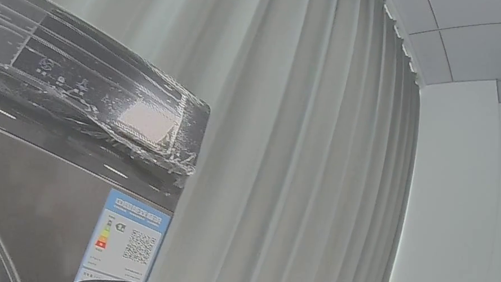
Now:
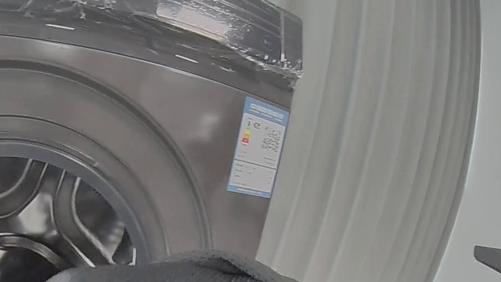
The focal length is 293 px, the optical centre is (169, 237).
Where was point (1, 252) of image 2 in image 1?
out of view
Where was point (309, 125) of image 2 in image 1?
[228, 228]
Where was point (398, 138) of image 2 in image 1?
[321, 250]
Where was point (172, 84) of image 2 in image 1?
[10, 157]
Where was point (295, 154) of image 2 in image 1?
[209, 256]
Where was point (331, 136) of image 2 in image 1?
[250, 242]
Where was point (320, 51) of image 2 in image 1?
[252, 155]
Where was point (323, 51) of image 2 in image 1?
[255, 155]
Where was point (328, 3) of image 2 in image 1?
[269, 109]
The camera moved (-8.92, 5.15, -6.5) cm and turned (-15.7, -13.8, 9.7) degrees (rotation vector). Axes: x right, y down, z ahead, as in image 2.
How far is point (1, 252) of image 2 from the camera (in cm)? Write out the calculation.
Match in image 1: out of view, so can't triangulate
Depth by eye ~ 55.8 cm
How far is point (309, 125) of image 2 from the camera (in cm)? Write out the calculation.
Match in image 1: (228, 228)
Lens distortion: too large to triangulate
Depth by eye ~ 84.3 cm
